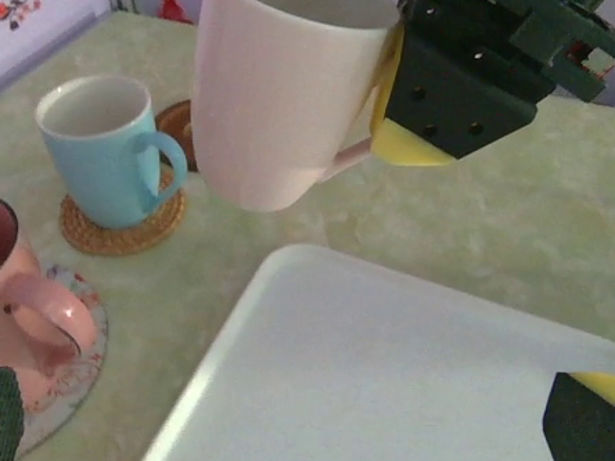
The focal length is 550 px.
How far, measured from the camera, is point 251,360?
370 mm

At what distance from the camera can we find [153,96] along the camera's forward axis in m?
0.583

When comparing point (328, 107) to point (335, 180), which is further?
point (335, 180)

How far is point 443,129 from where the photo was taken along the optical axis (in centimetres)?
22.0

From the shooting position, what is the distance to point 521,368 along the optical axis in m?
0.373

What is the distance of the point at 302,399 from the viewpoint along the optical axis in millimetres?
353

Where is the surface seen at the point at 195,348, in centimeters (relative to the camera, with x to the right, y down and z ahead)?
(-7.7, 8.1, 37.7)

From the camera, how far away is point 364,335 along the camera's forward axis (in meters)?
0.386

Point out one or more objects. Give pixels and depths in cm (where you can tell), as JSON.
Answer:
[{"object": "bare coaster", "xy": [175, 129]}, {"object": "pale cup", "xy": [274, 85], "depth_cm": 20.5}]

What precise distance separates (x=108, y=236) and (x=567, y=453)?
0.399 m

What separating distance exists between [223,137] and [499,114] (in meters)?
0.112

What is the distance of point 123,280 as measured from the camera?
414 millimetres

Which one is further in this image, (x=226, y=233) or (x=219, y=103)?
(x=226, y=233)

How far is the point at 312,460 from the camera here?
1.076 feet

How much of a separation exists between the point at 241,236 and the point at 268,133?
0.235 meters

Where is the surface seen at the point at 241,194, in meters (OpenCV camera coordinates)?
(-0.031, -0.017, 0.253)

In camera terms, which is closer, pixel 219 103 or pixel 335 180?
pixel 219 103

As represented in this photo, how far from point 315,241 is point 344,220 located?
35 mm
